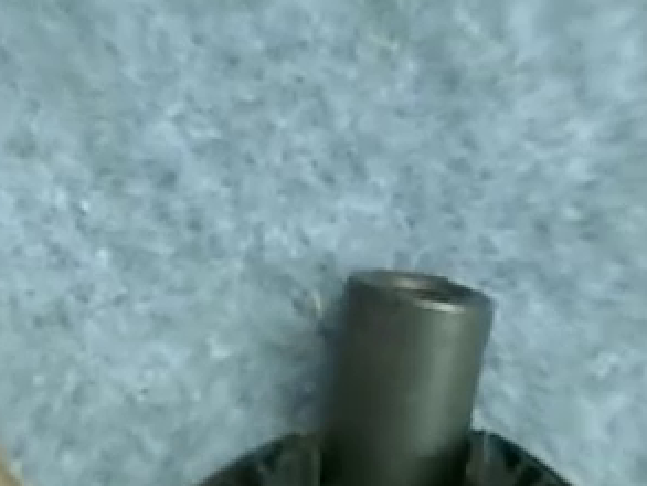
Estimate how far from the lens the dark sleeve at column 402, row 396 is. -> In this image, the depth of the dark sleeve at column 402, row 396 is roughly 111 mm.
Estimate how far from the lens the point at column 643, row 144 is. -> In this image, the depth of the point at column 643, row 144 is roughly 120 mm.
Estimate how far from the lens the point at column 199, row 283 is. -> In this image, the depth of the point at column 199, row 283 is roughly 132 mm.
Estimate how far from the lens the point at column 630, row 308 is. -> In this image, the depth of the point at column 630, row 308 is roughly 122 mm.
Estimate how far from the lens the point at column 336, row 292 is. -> In this image, the depth of the point at column 336, row 292 is roughly 129 mm.
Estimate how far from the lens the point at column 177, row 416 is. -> In this image, the depth of the point at column 177, row 416 is roughly 135 mm.
